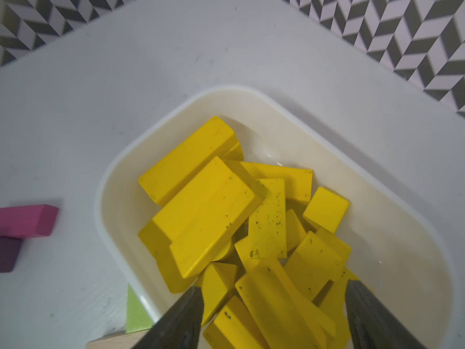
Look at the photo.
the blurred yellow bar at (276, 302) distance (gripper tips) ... 4.1 cm.
